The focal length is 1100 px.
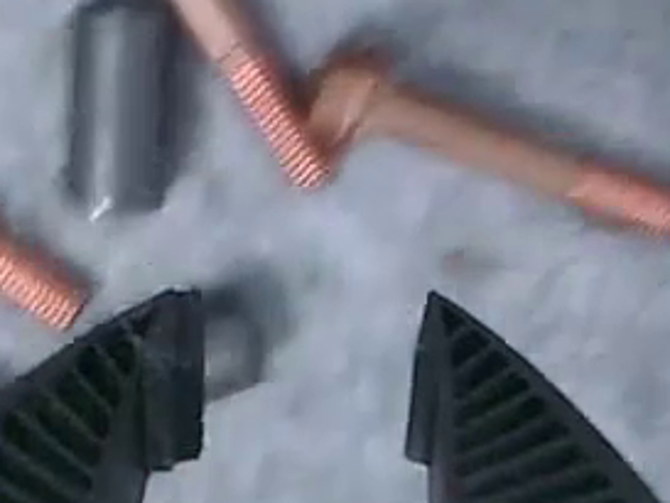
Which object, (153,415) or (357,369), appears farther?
(357,369)

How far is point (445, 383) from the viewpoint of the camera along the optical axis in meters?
0.116

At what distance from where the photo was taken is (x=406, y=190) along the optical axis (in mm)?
201

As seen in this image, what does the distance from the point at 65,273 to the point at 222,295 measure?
2.9 cm

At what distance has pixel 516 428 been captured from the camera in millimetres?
111

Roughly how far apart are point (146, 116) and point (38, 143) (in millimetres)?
27

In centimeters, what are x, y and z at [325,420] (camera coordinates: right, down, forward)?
(-0.2, 3.2, 21.4)

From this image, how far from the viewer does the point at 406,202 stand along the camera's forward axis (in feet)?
0.661

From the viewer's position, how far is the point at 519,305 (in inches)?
8.21

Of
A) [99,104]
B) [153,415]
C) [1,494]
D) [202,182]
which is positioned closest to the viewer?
[1,494]

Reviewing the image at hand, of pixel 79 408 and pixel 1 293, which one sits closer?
pixel 79 408

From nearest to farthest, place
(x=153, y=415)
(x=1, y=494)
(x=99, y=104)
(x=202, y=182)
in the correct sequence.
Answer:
(x=1, y=494)
(x=153, y=415)
(x=99, y=104)
(x=202, y=182)

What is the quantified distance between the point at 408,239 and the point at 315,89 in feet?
0.115

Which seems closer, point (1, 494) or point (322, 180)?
point (1, 494)

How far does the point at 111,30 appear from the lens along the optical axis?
17.6 centimetres

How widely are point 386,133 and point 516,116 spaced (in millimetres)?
26

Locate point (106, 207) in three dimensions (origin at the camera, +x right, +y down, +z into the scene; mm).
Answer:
(-38, -7, 184)

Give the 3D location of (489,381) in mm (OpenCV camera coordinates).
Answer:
(16, 14, 118)

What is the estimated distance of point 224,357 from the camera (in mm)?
196

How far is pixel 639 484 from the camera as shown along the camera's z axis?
102 mm

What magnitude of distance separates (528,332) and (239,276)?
0.055m

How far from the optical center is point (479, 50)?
194mm
